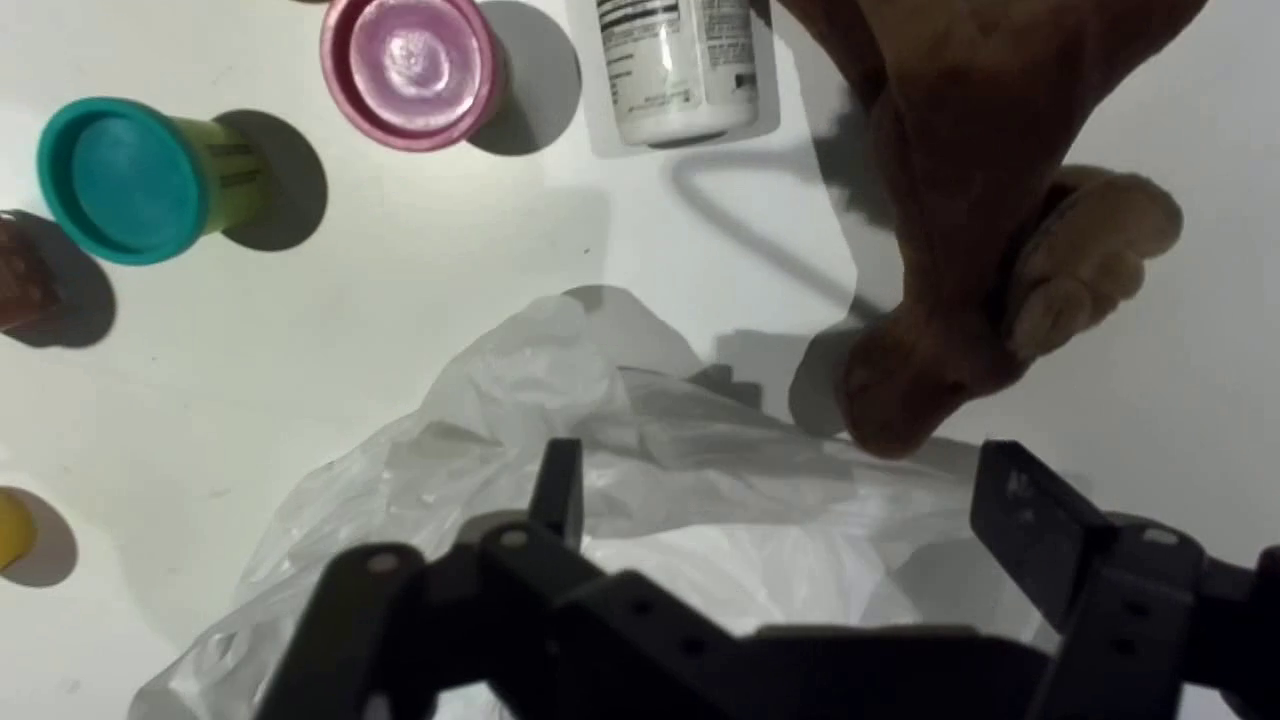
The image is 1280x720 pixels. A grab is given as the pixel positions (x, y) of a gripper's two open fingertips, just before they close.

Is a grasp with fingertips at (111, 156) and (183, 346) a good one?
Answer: No

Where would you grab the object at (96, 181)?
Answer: [[146, 63], [207, 278]]

